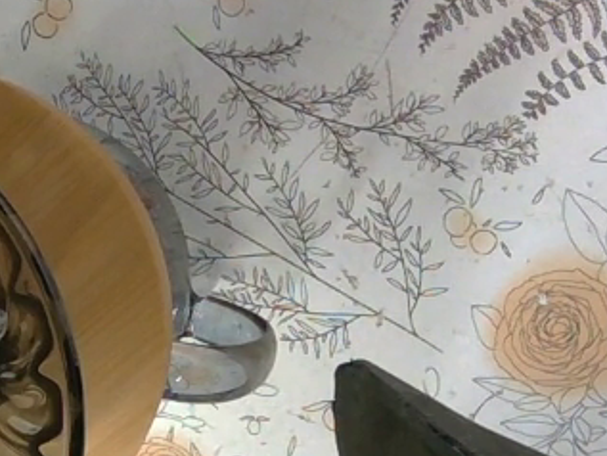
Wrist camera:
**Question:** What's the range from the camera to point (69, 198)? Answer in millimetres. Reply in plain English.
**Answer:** Measured from the camera, point (69, 198) is 173 millimeters away.

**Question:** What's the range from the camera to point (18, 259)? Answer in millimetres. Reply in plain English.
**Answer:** Measured from the camera, point (18, 259) is 123 millimeters away.

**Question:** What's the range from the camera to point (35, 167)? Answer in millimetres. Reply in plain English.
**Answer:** Measured from the camera, point (35, 167) is 173 millimeters away.

